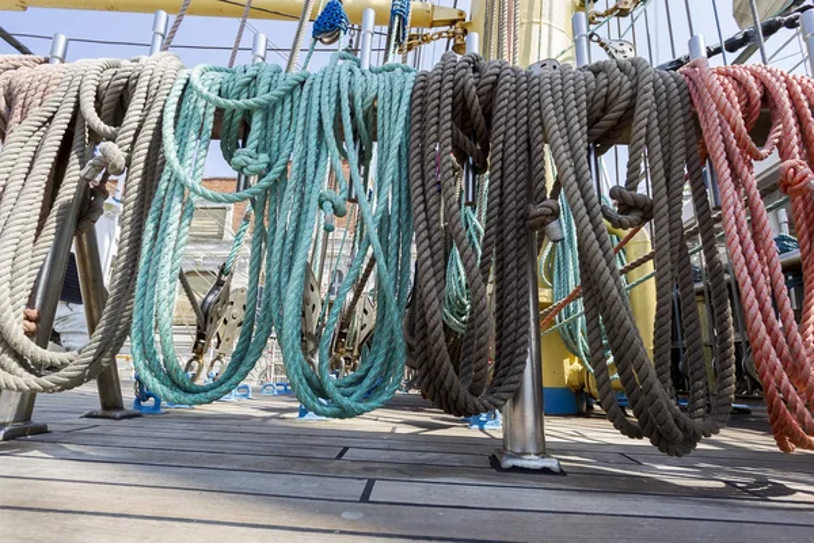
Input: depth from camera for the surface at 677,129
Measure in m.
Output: That's 1.41 m.
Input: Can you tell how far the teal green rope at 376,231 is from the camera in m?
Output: That's 1.41 m.
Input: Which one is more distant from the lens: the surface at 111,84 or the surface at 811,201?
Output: I think the surface at 111,84.
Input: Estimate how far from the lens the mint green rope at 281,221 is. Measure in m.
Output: The camera is 1.45 m from the mint green rope at 281,221.
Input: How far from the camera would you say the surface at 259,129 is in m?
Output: Its depth is about 1.54 m.
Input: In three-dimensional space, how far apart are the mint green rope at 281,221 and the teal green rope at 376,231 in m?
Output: Around 0.24 m, point to point.
